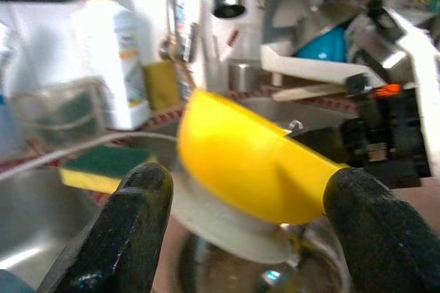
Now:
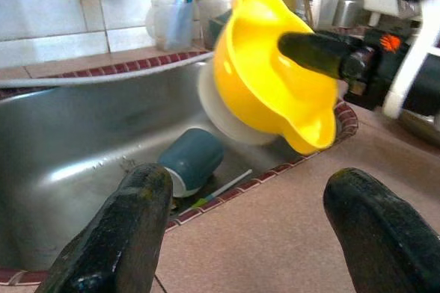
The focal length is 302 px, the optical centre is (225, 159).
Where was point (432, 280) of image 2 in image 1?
on the gripper
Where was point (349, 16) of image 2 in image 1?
[247, 79]
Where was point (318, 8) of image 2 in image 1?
[203, 77]
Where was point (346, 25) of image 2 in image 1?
[246, 89]
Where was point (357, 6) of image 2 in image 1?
[252, 69]
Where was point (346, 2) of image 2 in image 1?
[241, 66]
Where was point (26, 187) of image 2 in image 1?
out of view
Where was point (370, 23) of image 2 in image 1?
[274, 83]
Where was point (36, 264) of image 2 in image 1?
out of view
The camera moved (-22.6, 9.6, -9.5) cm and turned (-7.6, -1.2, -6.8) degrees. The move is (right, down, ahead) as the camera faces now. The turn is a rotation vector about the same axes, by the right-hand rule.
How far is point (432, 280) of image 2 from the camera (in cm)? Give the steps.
Same point in image 1: it moves with the camera, so can't triangulate
Estimated depth: about 5.7 cm
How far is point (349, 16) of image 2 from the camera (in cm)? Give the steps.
Same point in image 1: (247, 79)
Lens distortion: small
Without the rotation = (247, 79) rotated by (7.6, 1.2, 6.8) degrees = (267, 38)
Disparity in x = 267 - 349 = -82 px
Pixels from centre = 267 - 225 = 42 px
Depth = (focal length * move right - pixels from centre * move ahead) / disparity = (302 * (-22.6) - 42 * (-9.5)) / (-82) = (-6825.2 - (-399)) / (-82) = -6426.2 / (-82) = 78.4 cm
